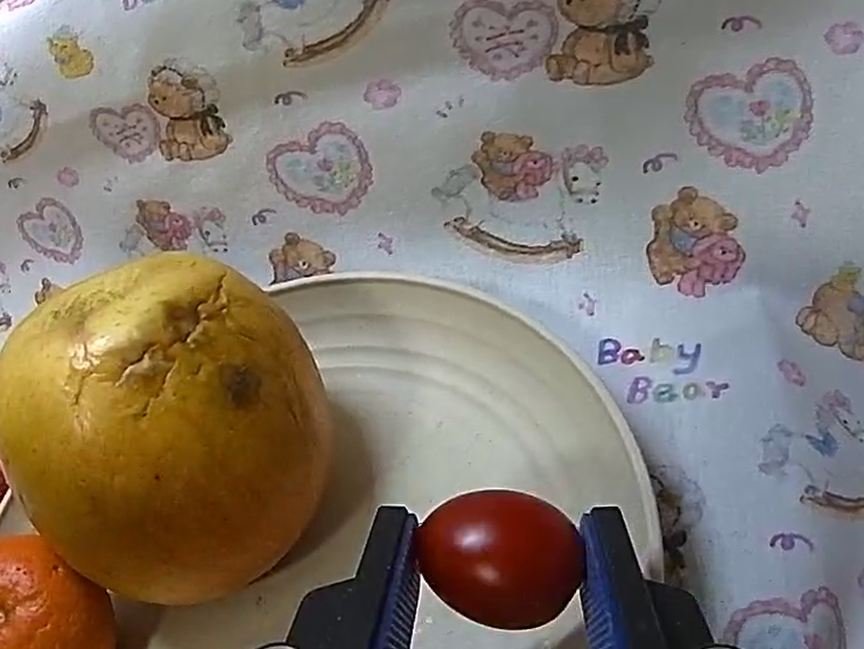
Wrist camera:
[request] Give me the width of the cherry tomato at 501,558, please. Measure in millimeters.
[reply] 26 millimetres.
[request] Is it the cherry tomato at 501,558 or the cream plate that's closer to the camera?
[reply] The cherry tomato.
